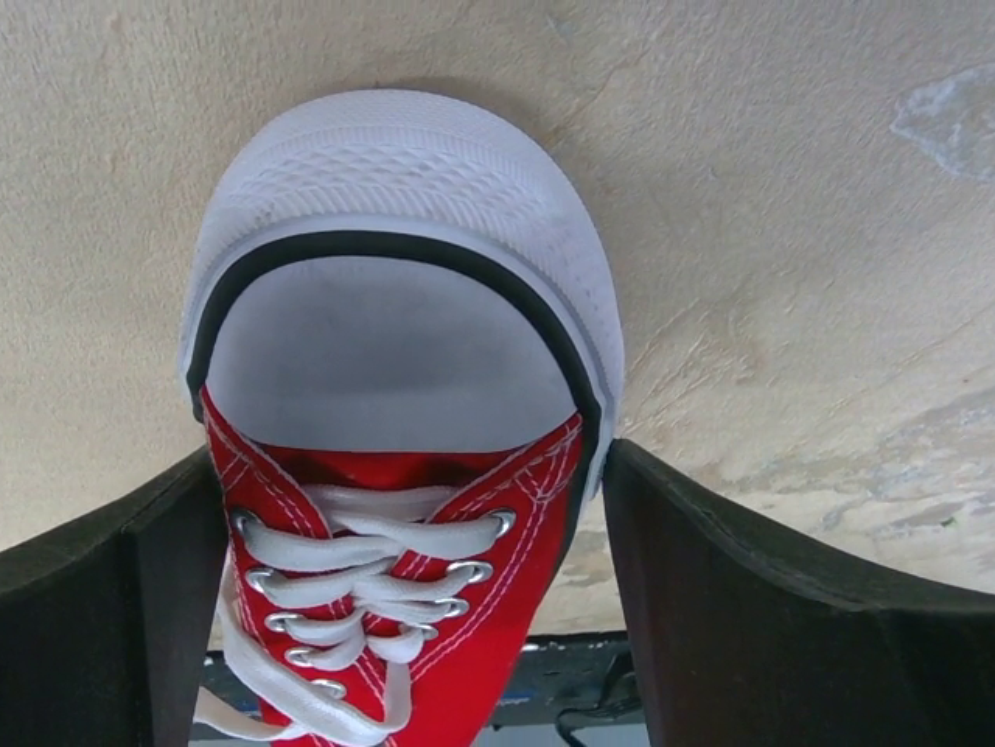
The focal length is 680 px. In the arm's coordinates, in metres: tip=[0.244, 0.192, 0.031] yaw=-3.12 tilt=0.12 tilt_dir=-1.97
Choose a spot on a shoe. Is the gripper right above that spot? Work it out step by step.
Shoe: at (401, 346)
Spot straight below the gripper: (418, 453)
Gap right in the image ≈ -0.002 m
Gap up in the image ≈ 0.044 m
Image right, in the arm's axes = (cos(yaw), sin(yaw)) = (cos(-3.12), sin(-3.12)) = (-1.000, -0.022)
Image up, in the arm's axes = (-sin(yaw), cos(yaw)) = (0.022, -1.000)
Move = gap right × image right + gap up × image up = -0.002 × (-1.000, -0.022) + 0.044 × (0.022, -1.000) = (0.003, -0.044) m
New position = tip + move = (0.244, 0.192) + (0.003, -0.044) = (0.247, 0.148) m
Length of the move = √(0.003² + (-0.044)²) = 0.044 m
Lined up (within 0.02 m)? 0.044 ≥ 0.02, so no
